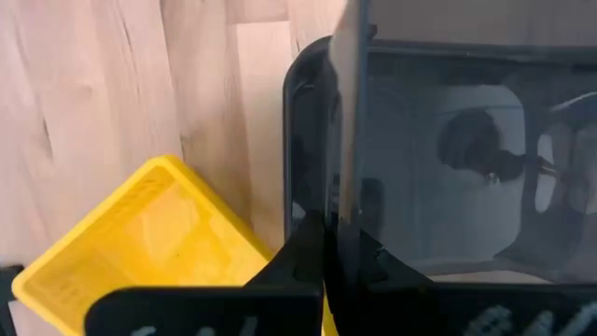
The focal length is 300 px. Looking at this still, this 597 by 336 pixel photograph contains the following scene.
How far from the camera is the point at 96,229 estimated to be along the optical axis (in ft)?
0.604

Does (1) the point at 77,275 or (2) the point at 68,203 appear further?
(2) the point at 68,203

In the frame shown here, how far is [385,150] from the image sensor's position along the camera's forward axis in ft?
0.691

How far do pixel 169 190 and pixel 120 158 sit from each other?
0.141 ft

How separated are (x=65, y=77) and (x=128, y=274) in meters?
0.154

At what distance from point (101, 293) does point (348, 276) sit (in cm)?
20.9

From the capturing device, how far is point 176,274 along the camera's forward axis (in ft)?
0.800

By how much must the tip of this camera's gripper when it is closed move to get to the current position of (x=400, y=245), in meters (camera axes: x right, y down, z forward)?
(0.062, 0.034, 0.102)

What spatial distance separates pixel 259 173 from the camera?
9.62 inches

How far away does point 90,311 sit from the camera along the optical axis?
0.116 ft

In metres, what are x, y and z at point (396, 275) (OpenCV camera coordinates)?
(0.021, 0.022, 0.062)

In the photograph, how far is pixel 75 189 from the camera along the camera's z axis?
22.7 cm

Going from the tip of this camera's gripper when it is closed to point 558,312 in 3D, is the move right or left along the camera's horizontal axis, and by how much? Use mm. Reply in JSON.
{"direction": "right", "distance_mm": 21}

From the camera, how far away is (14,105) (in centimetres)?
21.2

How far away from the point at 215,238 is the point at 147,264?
0.186ft

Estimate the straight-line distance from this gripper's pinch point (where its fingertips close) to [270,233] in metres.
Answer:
0.152

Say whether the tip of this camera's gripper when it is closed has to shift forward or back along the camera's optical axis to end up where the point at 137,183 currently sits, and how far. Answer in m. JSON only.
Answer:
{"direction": "forward", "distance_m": 0.060}

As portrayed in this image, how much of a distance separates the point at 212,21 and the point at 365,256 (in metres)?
0.213

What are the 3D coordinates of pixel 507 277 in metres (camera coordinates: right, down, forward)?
(0.161, 0.082, 0.228)

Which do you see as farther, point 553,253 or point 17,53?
point 553,253

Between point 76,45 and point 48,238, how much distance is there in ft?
0.480

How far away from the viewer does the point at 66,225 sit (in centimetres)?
23.0

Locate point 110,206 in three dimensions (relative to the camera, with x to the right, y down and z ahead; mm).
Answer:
(-103, 20, 167)

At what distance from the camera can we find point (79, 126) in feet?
0.723
